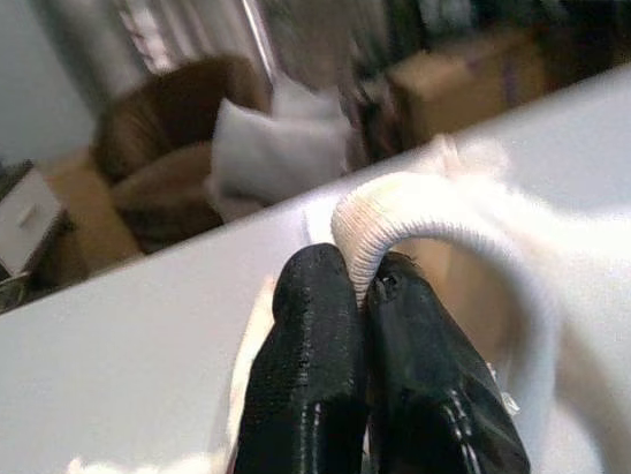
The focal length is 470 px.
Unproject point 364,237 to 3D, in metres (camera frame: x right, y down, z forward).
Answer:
(0.008, 0.000, 0.080)

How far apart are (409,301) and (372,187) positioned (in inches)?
1.10

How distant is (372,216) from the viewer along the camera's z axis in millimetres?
82

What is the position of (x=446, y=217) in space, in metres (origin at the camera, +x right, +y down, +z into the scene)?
(0.022, -0.003, 0.079)

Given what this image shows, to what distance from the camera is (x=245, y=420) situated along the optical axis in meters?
0.06

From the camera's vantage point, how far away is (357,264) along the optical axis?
0.257 feet

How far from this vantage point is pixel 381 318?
0.07 meters

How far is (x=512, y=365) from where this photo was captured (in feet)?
0.28

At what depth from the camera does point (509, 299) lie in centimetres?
8.4

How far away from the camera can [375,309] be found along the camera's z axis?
7.2 cm

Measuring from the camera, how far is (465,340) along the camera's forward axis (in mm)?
67

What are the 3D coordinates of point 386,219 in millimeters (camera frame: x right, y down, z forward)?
(12, -3, 80)

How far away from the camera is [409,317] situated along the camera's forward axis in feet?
0.22
